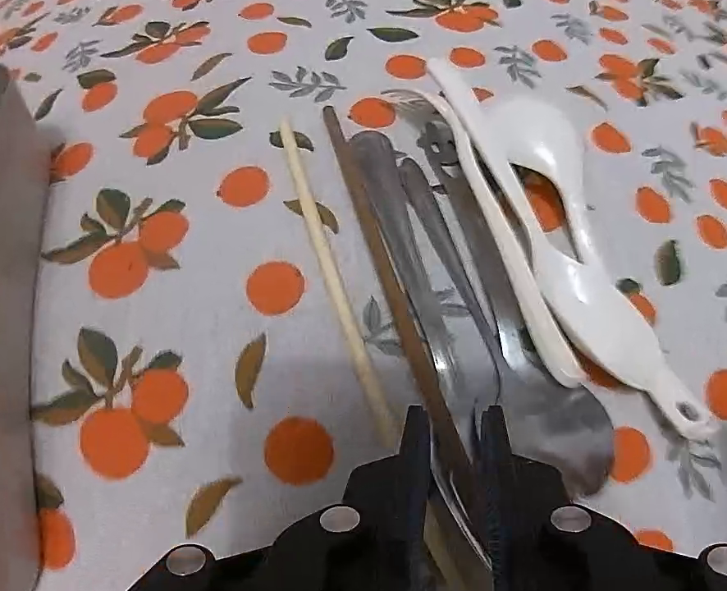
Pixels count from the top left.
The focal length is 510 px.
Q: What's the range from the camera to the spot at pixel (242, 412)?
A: approx. 6.1 inches
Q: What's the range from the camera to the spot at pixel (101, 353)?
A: approx. 6.4 inches
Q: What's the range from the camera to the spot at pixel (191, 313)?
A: approx. 6.7 inches
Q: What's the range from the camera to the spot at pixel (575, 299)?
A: approx. 6.4 inches
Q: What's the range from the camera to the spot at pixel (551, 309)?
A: approx. 6.4 inches
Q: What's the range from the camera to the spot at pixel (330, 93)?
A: approx. 8.8 inches
